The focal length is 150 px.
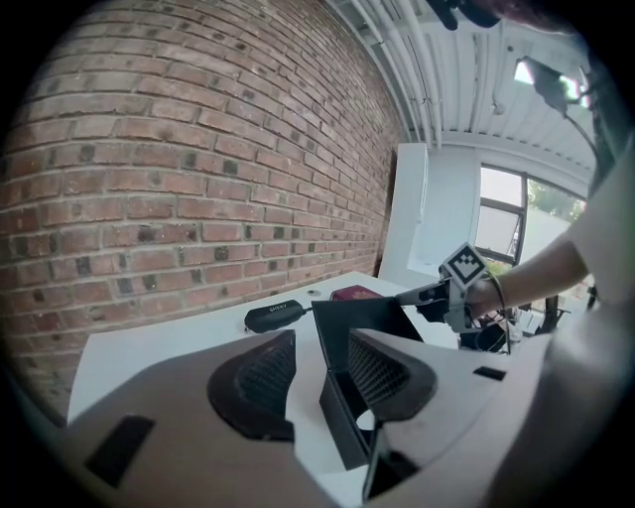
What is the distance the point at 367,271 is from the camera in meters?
1.297

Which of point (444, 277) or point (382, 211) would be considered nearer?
point (444, 277)

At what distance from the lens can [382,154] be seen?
1026 mm

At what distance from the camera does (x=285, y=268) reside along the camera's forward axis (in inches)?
22.28

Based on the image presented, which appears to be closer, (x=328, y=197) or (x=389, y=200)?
(x=328, y=197)

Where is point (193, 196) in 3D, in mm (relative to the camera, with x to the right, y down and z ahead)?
(-300, -138, 283)

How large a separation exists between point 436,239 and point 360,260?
166.2 cm

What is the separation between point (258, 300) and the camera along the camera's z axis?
19.06 inches

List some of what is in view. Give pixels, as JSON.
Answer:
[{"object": "thin lid", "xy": [358, 310]}]

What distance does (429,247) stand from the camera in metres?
1.973

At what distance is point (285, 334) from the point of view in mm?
91

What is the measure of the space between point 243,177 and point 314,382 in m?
0.517

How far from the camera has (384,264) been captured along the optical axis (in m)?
1.329

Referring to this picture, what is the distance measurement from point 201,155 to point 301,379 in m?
0.538

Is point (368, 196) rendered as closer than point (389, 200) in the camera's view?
Yes

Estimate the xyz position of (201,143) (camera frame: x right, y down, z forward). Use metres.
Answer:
(-0.283, -0.268, 0.254)

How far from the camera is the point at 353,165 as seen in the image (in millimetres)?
755

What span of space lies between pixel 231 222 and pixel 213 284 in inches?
7.18
